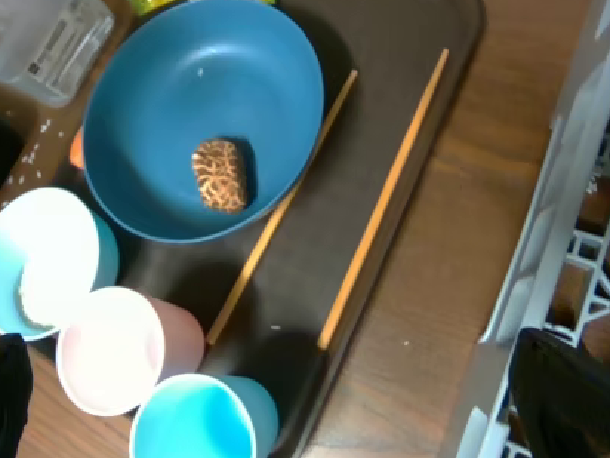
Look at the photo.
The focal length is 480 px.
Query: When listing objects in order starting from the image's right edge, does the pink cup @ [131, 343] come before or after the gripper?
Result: after
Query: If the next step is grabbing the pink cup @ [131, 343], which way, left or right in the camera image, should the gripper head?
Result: left
